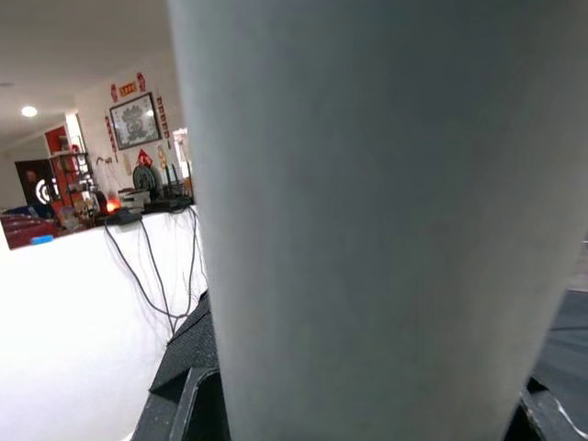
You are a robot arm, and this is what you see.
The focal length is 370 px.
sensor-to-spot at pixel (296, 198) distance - 2 inches.
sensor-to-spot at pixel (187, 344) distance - 3 inches.
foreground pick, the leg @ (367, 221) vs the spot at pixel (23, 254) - The leg @ (367, 221).
